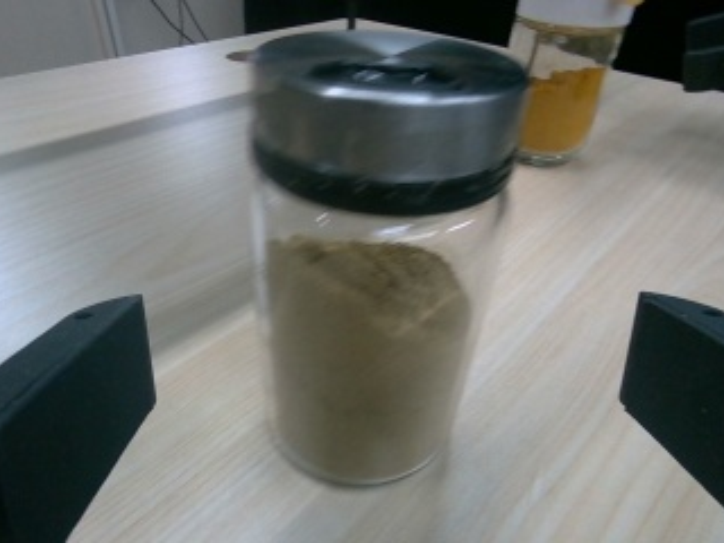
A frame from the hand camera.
**Question:** Camera-to-point (35,39) range? Round it.
**Answer:** The depth is 135 centimetres.

**Question:** What distance separates point (564,473) from point (494,489)? Round it.
**Answer:** My estimate is 2 centimetres.

**Question:** quick check: point (7,37) or point (564,473) closer to cam?
**Answer:** Point (564,473) is closest.

**Question:** Find the distance between point (498,505) and the camera. Round it.
**Answer:** It's 13 centimetres away.

**Question:** How far off is point (254,451) from whoever took this picture? Round it.
**Answer:** It's roughly 14 centimetres from the lens.

**Question:** What distance separates point (302,503) from the camera? Round it.
**Answer:** Roughly 13 centimetres.

**Question:** Camera distance of point (494,489)? Round it.
**Answer:** About 13 centimetres from the camera.

**Question:** So how far is point (498,505) from point (7,37)? Round it.
**Answer:** approx 171 centimetres

